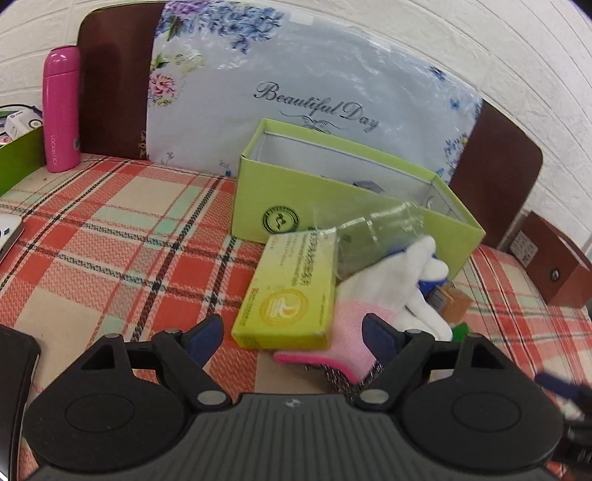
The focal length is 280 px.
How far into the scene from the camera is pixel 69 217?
0.230 m

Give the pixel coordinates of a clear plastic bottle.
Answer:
(374,229)

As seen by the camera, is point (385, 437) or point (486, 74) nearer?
point (385, 437)

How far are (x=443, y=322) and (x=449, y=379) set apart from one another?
136 millimetres

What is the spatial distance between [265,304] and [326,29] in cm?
33.2

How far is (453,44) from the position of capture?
0.269 metres

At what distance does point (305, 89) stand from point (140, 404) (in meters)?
0.367

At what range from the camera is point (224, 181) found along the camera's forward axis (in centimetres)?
36.6

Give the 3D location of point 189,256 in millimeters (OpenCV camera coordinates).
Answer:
(-95, 6, 243)

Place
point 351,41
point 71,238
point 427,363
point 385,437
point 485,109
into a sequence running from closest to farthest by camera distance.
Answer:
1. point 385,437
2. point 427,363
3. point 71,238
4. point 351,41
5. point 485,109

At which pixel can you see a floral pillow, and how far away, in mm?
(296, 81), 309 mm

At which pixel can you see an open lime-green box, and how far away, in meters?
[326,192], 0.238 meters

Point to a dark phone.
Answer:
(15, 374)

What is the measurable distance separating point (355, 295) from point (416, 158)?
28.3cm

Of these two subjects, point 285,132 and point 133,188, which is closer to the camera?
point 133,188

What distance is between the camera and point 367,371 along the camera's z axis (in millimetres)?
154

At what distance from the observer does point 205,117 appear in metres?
0.337

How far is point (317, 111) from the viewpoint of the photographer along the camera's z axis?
0.336 m

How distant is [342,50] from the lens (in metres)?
0.280

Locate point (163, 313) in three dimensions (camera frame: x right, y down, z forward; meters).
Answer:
(-0.100, 0.049, 0.194)

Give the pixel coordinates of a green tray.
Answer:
(19, 155)

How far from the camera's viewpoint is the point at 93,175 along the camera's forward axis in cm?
30.0

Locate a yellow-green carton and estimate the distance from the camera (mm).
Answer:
[292,296], 195 mm
